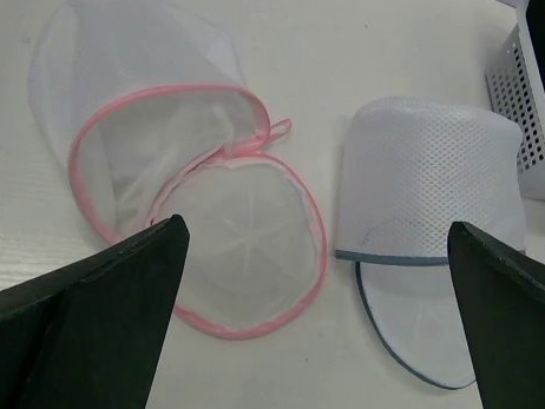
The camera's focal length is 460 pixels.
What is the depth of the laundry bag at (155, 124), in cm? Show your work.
True span ~ 30.6 cm
Edge pixels: (68, 0), (291, 317)
Span in pixels = sqrt((291 - 68)**2 + (317 - 0)**2) = 388 px
Depth = focal length * true span / span in pixels = 460 * 30.6 / 388 = 36.3 cm
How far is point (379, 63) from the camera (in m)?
0.560
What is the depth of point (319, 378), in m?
0.390
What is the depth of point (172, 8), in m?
0.391
